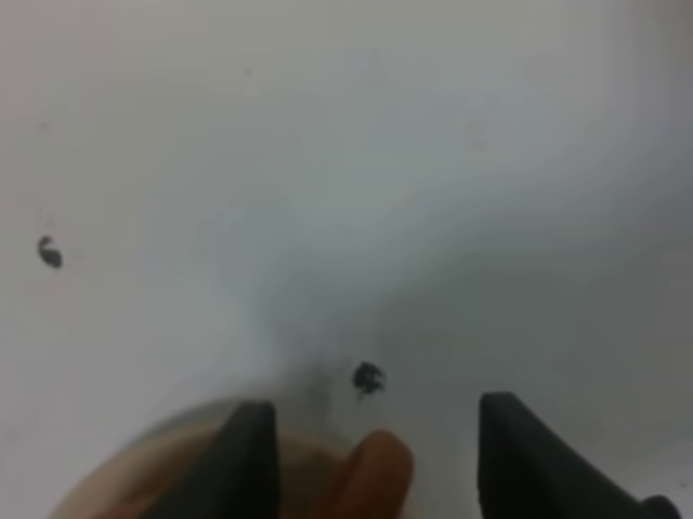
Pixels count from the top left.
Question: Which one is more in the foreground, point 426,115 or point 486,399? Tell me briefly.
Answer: Point 486,399.

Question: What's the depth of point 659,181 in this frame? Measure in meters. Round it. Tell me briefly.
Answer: Its depth is about 0.16 m.

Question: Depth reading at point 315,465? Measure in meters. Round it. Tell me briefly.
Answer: 0.16 m.

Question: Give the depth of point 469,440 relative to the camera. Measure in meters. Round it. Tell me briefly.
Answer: The camera is 0.16 m from point 469,440.

